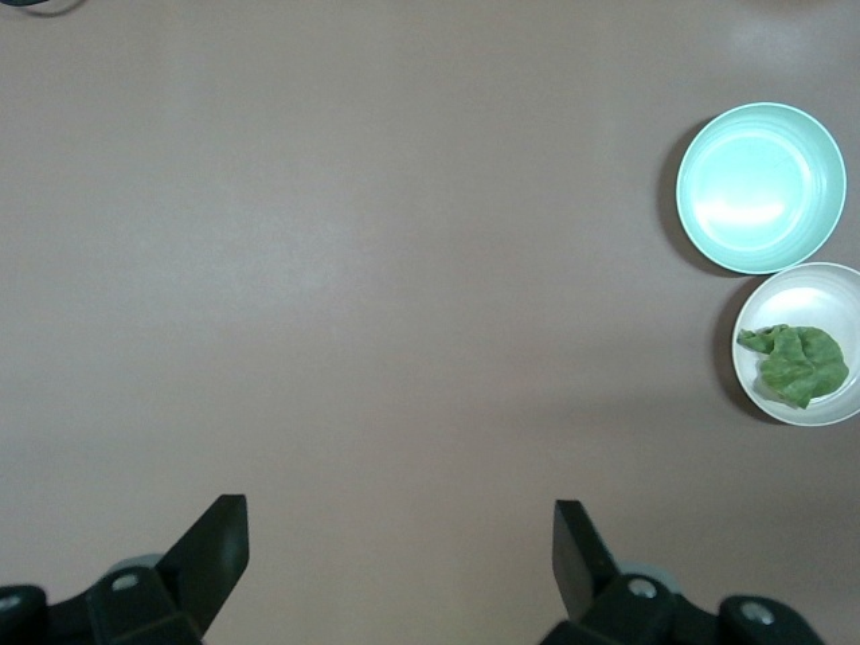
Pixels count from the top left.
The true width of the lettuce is 0.093 metres.
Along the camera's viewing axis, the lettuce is 0.616 metres out.
